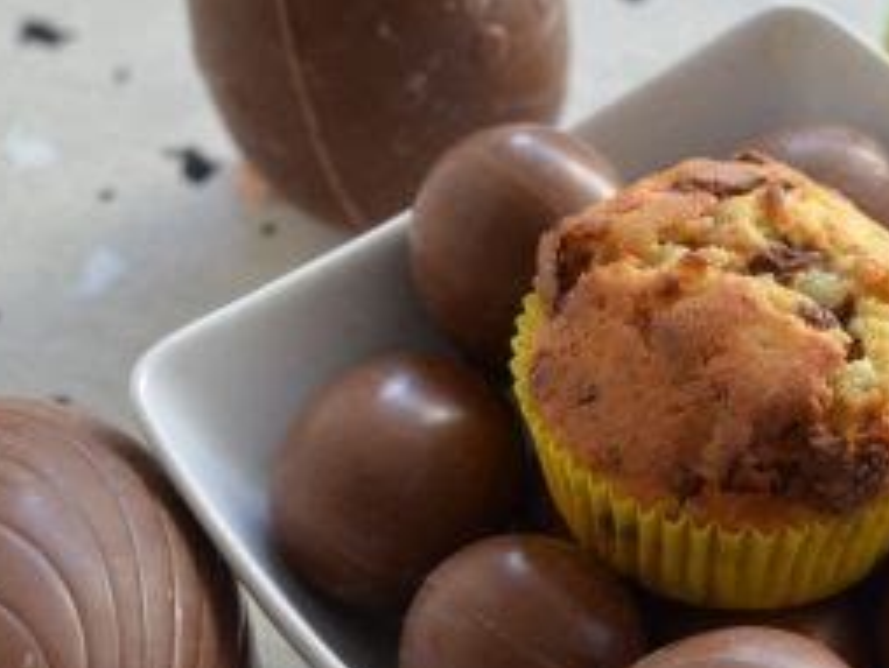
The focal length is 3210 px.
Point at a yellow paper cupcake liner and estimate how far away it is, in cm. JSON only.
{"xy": [698, 543], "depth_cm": 45.9}
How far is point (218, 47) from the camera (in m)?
0.56
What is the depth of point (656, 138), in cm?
53.4
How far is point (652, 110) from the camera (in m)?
0.53
